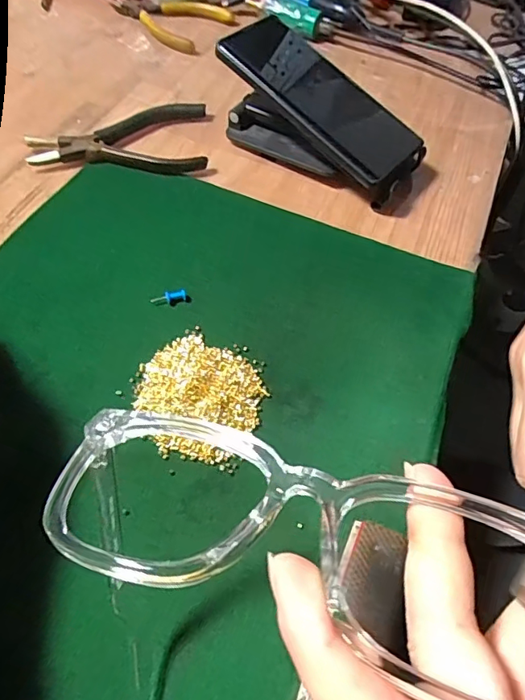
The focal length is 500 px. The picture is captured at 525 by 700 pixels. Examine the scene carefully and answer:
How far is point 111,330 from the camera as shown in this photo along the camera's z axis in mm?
320

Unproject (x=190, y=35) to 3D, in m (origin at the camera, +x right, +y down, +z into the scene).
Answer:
(-0.076, -0.334, 0.533)

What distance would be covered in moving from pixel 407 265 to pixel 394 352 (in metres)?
0.08

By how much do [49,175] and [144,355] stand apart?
0.611 ft

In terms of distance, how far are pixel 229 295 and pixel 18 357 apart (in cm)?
13.7

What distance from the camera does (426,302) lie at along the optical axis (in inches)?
13.42

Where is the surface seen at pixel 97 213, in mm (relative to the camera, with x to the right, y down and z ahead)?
(-123, -102, 376)

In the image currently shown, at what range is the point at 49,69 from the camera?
469 millimetres

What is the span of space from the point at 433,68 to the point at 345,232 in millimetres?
251

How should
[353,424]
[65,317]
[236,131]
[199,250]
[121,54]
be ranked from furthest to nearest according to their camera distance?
1. [121,54]
2. [236,131]
3. [199,250]
4. [65,317]
5. [353,424]

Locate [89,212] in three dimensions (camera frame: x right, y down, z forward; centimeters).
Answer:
(-13.0, -10.4, 37.8)

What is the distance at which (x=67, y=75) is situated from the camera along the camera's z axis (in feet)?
1.53

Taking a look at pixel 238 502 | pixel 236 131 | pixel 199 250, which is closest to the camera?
pixel 238 502

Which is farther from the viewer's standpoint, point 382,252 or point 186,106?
point 186,106

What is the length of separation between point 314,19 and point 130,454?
0.47m

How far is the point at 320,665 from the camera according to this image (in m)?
0.10

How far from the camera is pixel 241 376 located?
0.30m

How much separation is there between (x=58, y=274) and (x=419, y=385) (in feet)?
0.82

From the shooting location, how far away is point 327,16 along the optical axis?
512 millimetres

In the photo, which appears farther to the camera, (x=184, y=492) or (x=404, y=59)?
(x=404, y=59)

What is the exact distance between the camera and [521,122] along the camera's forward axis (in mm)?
475

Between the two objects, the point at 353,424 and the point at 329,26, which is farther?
the point at 329,26

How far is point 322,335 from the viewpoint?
0.32 meters
